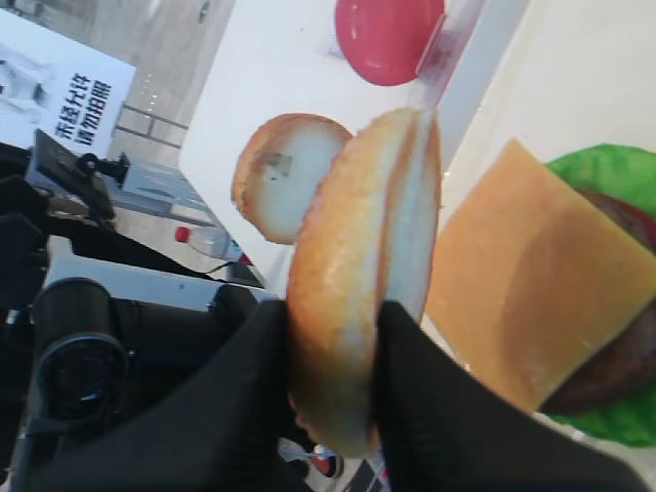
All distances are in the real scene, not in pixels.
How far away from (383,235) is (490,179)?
5.47 inches

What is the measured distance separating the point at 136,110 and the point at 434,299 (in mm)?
3413

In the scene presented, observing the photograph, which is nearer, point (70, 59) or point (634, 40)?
point (634, 40)

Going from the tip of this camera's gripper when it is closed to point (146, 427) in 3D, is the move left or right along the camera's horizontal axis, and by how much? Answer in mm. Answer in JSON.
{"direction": "left", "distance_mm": 24}

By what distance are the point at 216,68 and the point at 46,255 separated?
49.5cm

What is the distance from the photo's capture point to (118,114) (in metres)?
2.976

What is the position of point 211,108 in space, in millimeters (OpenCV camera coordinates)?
(-158, -162, 666)

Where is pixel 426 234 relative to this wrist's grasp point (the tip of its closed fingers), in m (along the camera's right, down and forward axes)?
(0.027, -0.024, 0.014)

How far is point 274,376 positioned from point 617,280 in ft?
0.440

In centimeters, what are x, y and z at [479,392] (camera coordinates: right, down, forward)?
(2.3, 2.5, 7.8)

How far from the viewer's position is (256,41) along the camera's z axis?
59.6cm

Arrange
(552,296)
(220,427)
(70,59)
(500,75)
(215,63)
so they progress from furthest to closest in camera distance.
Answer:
1. (70,59)
2. (215,63)
3. (500,75)
4. (552,296)
5. (220,427)

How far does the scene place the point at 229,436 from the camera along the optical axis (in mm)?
65

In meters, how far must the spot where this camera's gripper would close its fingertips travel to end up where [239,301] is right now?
0.376

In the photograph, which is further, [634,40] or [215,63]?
[215,63]

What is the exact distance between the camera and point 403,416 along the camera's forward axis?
85 mm

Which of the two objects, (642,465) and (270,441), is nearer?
(270,441)

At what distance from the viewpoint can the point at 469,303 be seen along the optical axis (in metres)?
0.221

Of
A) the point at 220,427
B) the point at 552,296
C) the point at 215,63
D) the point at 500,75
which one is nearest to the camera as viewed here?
the point at 220,427

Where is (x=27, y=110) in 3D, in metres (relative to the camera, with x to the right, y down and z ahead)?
(-1.679, -0.664, 2.789)

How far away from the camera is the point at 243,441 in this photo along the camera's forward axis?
6.8 centimetres

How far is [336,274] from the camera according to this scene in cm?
10.1

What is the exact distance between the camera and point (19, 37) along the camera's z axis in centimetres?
266.7

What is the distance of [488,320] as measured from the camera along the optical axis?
0.212 metres

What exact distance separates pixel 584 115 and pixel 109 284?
87.3 cm

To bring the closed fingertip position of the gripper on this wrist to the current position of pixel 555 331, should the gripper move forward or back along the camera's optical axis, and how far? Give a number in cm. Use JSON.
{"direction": "forward", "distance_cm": 6.5}

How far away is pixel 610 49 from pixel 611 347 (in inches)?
6.22
